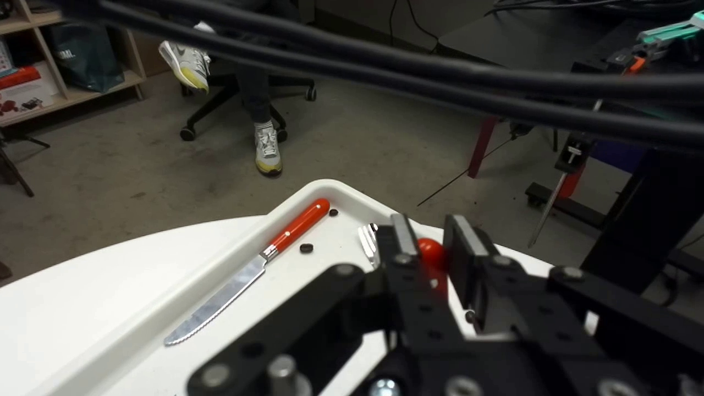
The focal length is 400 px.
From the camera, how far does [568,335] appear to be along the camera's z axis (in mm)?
90

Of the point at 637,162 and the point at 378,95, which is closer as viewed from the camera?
the point at 637,162

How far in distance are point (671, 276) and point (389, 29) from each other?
6.588 feet

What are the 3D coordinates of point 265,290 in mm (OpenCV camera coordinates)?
(-80, 87, 377)

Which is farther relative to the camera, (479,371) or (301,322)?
(301,322)

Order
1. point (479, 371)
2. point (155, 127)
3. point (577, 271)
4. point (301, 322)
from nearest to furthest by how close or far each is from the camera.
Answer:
point (479, 371), point (301, 322), point (577, 271), point (155, 127)

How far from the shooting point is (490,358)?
0.090m

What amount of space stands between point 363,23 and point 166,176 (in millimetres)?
1724

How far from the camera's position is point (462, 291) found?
0.475ft

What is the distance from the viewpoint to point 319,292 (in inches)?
4.32

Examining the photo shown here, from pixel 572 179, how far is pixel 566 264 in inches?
39.53

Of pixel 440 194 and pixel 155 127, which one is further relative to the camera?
pixel 155 127

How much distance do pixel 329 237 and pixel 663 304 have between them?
52.95 inches

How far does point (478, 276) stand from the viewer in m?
0.133

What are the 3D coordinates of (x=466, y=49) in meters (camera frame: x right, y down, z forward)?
(0.144, -0.184, 0.502)

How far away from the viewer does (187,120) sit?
1785mm

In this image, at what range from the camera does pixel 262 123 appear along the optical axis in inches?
64.80

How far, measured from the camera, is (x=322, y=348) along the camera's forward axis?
0.103 meters

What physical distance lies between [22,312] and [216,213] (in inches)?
45.53

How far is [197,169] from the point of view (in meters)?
1.685

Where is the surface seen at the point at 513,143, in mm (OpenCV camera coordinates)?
(785, -261, 1944)

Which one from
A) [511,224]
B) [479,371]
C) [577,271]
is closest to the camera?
[479,371]

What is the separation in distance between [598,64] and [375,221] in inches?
11.95
